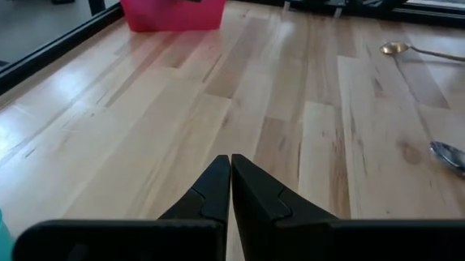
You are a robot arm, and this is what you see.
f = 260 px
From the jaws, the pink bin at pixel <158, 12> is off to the left as seen in the photo.
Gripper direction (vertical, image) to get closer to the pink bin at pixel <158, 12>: up.
